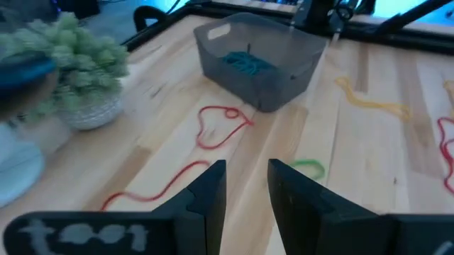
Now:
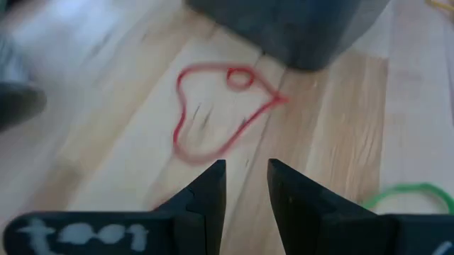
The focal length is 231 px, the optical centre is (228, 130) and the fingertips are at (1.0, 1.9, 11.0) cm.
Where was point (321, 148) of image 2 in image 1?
[269, 147]
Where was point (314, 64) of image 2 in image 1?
[270, 108]
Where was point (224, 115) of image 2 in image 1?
[222, 129]
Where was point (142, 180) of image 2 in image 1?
[181, 155]
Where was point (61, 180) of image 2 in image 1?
[139, 154]
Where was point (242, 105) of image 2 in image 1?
[232, 125]
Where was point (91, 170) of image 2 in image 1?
[155, 149]
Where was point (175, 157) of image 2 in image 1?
[197, 146]
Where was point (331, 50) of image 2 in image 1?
[276, 102]
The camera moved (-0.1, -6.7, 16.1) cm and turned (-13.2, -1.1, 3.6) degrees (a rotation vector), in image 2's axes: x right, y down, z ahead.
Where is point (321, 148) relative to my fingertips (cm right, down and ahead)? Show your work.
In image 1: (269, 147)
Lens distortion: small
Corrected for the turn = (269, 147) rotated by (13.2, 1.1, -3.6) degrees = (273, 91)
Parallax in y = 91 - 148 = -57 px
Pixels from centre = 91 - 130 = -39 px
Depth = (focal length * move down - pixels from centre * move ahead) / parallax = (231 * (-6.7) - (-39) * 16.1) / (-57) = (-1547.7 - (-627.9)) / (-57) = -919.8 / (-57) = 16.1 cm
Right of the camera = (x - centre x) * depth / focal length = (321 - 228) * 16.1 / 231 = 6.5 cm
Down from the camera = (y - centre y) * depth / focal length = (148 - 130) * 16.1 / 231 = 1.3 cm
From the fingertips = (right, down, depth) - fingertips = (6.5, 1.3, 16.1) - (1.0, 1.9, 11.0) = (5.5, -0.6, 5.1) cm
Between the fingers? no
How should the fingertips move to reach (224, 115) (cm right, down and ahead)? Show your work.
In image 1: (222, 129)
Lens distortion: small
Corrected for the turn = (222, 129) rotated by (13.2, 1.1, -3.6) degrees = (225, 75)
Parallax in y = 75 - 115 = -40 px
Pixels from centre = 75 - 130 = -55 px
Depth = (focal length * move down - pixels from centre * move ahead) / parallax = (231 * (-6.7) - (-55) * 16.1) / (-40) = (-1547.7 - (-885.5)) / (-40) = -662.2 / (-40) = 16.6 cm
Right of the camera = (x - centre x) * depth / focal length = (224 - 228) * 16.6 / 231 = -0.3 cm
Down from the camera = (y - centre y) * depth / focal length = (115 - 130) * 16.6 / 231 = -1.1 cm
From the fingertips = (right, down, depth) - fingertips = (-0.3, -1.1, 16.6) - (1.0, 1.9, 11.0) = (-1.3, -3.0, 5.6) cm
Between the fingers? no
